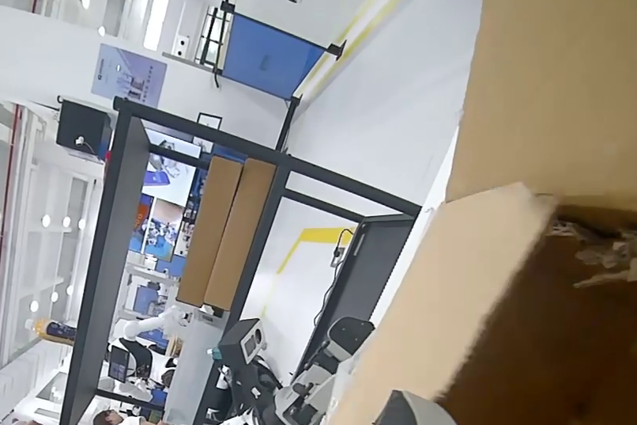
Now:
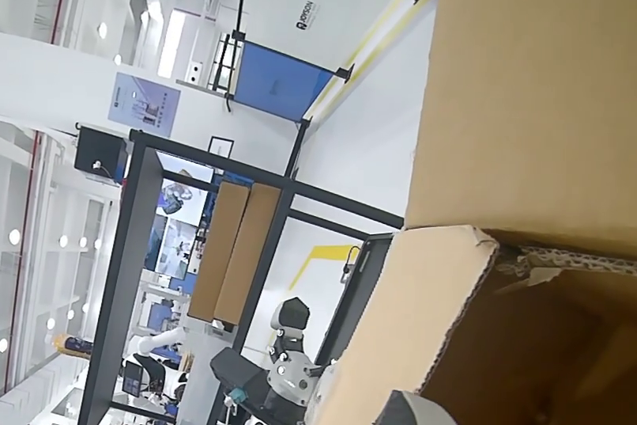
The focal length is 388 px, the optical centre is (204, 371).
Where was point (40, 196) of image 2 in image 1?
[21, 173]
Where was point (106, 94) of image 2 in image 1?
[89, 66]
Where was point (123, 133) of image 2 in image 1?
[107, 107]
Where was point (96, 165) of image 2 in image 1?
[79, 140]
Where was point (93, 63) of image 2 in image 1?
[76, 33]
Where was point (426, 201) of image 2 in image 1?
[472, 171]
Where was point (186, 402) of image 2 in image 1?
[175, 389]
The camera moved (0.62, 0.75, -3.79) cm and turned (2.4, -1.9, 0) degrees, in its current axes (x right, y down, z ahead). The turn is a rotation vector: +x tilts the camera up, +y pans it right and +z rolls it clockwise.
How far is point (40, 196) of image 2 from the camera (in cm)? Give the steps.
Same point in image 1: (21, 173)
Lens distortion: too large to triangulate
Depth by eye: about 535.2 cm
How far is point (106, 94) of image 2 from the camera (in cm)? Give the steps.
Same point in image 1: (89, 66)
Lens distortion: too large to triangulate
Depth by eye: about 336.7 cm
